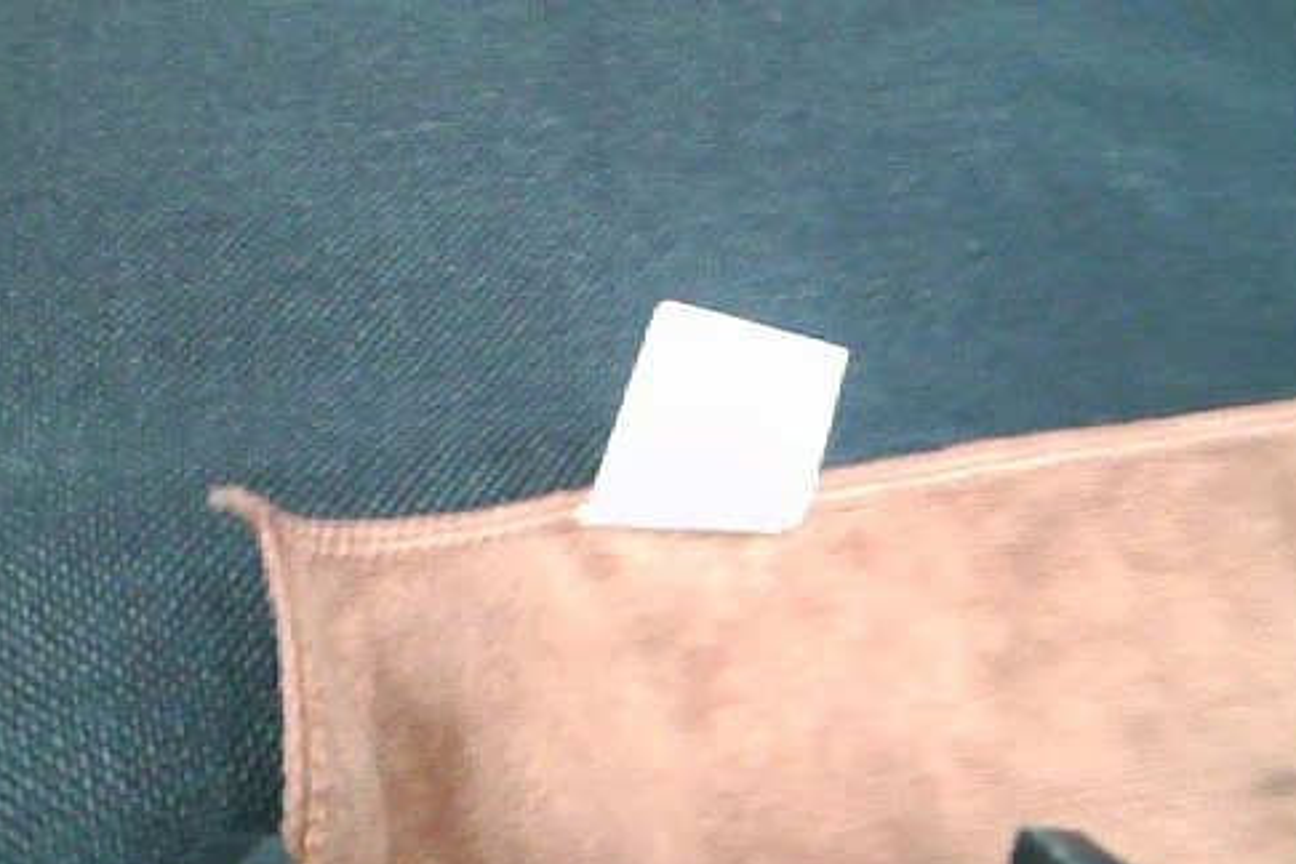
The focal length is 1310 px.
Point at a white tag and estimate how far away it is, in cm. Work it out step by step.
Location: (716, 422)
Endpoints: (619, 408), (819, 463)
Apparent size = √((819 − 619)² + (463 − 408)²) = 207 px
Real size ≈ 3.2 cm
Distance from the camera = focal length × real size ÷ apparent size = 1310 × 3.2 ÷ 207 = 20.3 cm
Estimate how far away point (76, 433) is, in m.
0.194
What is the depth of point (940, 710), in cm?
18.0
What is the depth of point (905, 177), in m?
0.238
